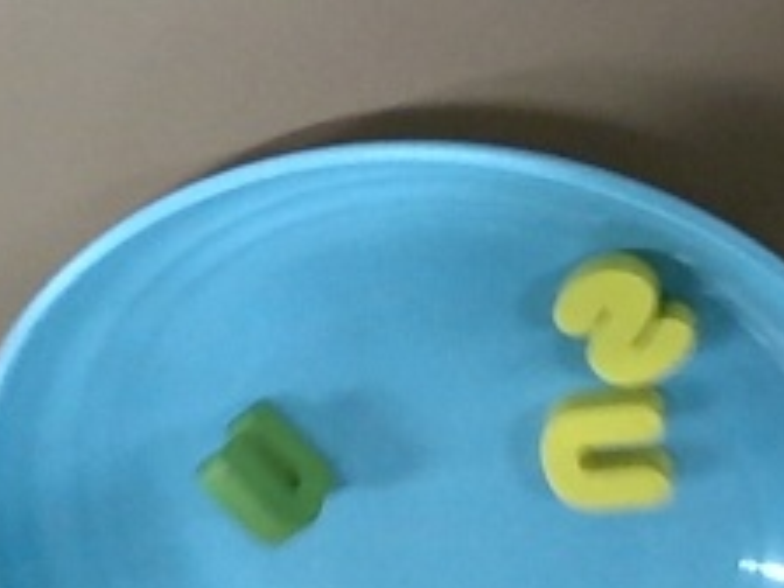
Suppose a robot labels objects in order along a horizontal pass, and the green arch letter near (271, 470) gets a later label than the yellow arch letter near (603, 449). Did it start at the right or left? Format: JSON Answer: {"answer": "right"}
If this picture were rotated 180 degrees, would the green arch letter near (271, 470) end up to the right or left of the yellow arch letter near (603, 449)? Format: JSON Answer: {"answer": "right"}
